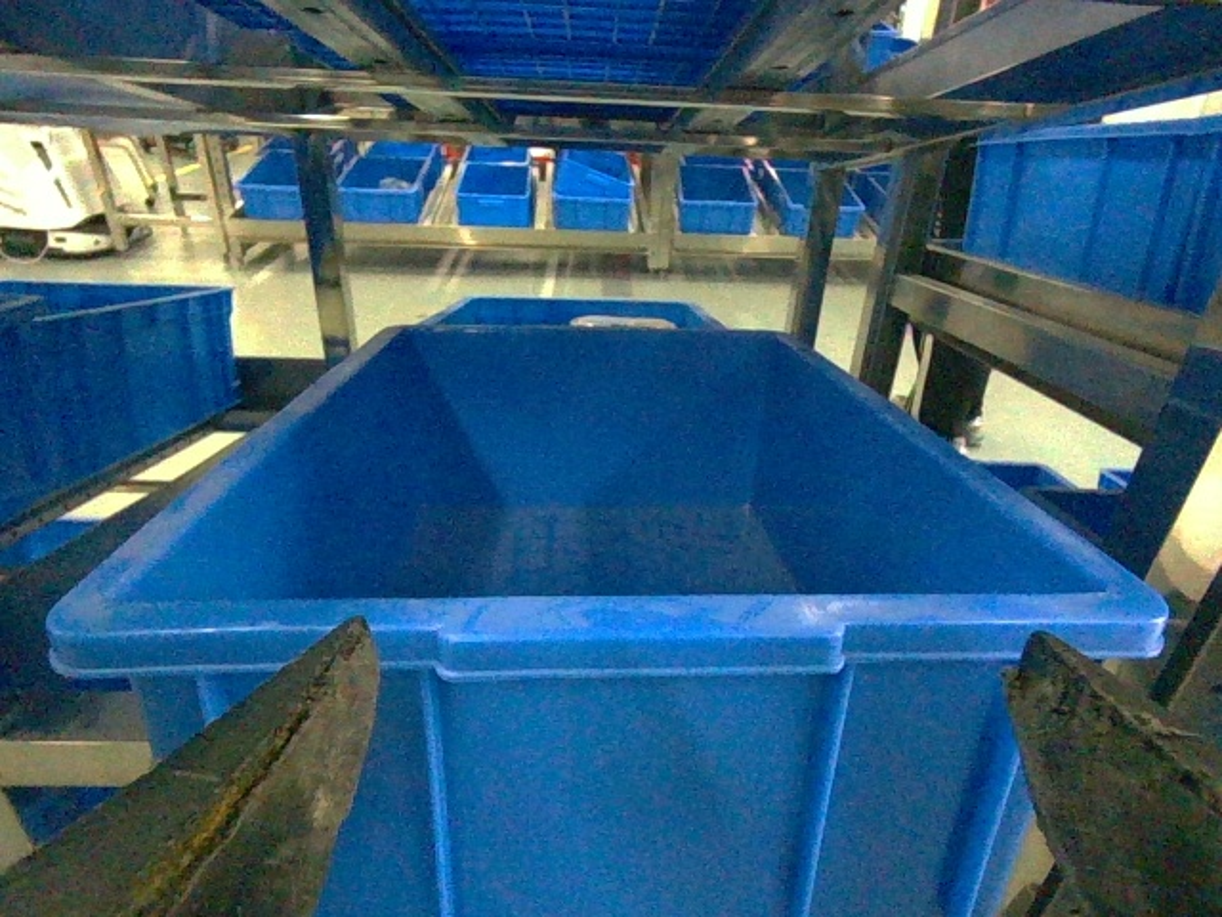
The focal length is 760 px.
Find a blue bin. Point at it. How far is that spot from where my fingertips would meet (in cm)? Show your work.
Where the fingertips would meet: pixel (693, 644), depth ≈ 10.1 cm
Blue bin: pixel (611, 633), depth ≈ 22.2 cm
Ahead = object depth - fingertip depth = 22.2 - 10.1 = 12.1 cm
Right of the fingertips ≈ -1.3 cm
Down from the fingertips ≈ 2.4 cm
Total distance = √(ahead² + right² + down²) = √(12.1² + (-1.3)² + 2.4²) = 12.4 cm
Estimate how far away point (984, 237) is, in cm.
105.9
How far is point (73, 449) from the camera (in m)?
0.75
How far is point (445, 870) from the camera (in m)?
0.26
